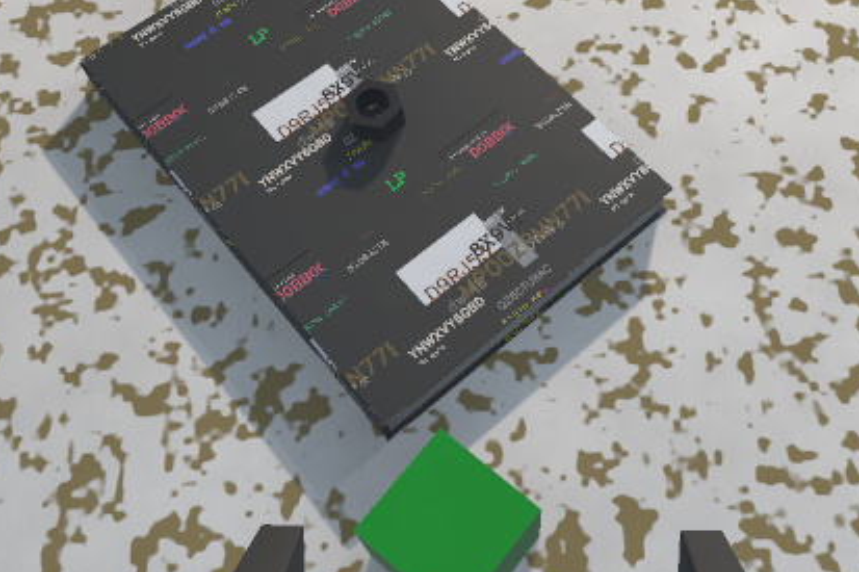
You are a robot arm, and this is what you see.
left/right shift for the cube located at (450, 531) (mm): left 13
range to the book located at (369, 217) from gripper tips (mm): 207
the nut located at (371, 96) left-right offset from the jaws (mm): left 45
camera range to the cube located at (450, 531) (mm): 293
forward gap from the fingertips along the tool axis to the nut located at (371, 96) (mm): 227
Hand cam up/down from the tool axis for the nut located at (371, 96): up
